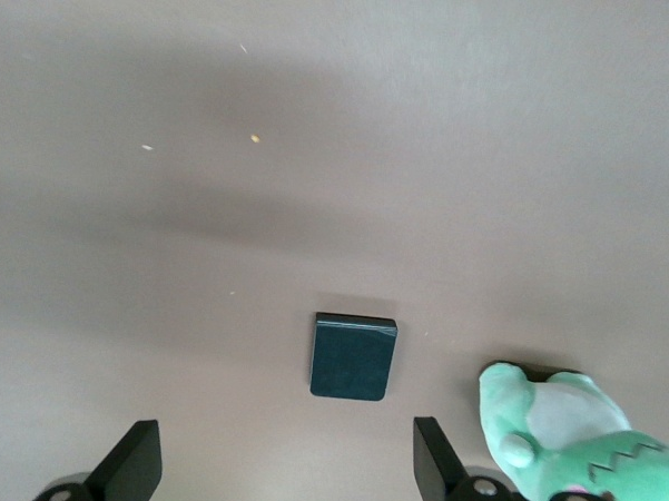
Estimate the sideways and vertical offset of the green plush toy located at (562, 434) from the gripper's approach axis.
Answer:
188 millimeters right and 75 millimeters down
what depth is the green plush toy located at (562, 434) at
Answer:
approximately 305 millimeters
